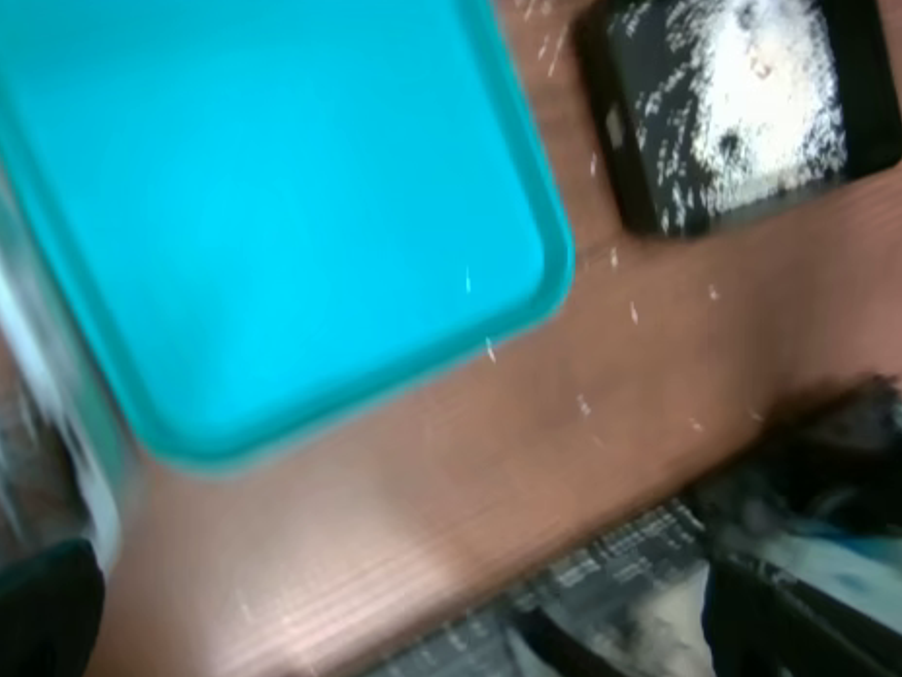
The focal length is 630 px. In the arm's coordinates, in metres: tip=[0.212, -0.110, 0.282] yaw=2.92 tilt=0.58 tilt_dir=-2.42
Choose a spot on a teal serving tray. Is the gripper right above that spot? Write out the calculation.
Teal serving tray: at (273, 160)
Spot straight below the gripper: (225, 407)
Gap right in the picture ≈ 0.026 m
Gap up in the picture ≈ 0.146 m
Picture right, in the arm's axes = (cos(yaw), sin(yaw)) = (cos(2.92), sin(2.92)) = (-0.976, 0.220)
Picture up, in the arm's axes = (-sin(yaw), cos(yaw)) = (-0.220, -0.976)
Move = gap right × picture right + gap up × picture up = 0.026 × (-0.976, 0.220) + 0.146 × (-0.220, -0.976) = (-0.057, -0.137) m
New position = tip + move = (0.212, -0.110) + (-0.057, -0.137) = (0.155, -0.247) m
Distance to move = √((-0.057)² + (-0.137)²) = 0.148 m
Lined up (within 0.02 m)? 0.148 ≥ 0.02, so no
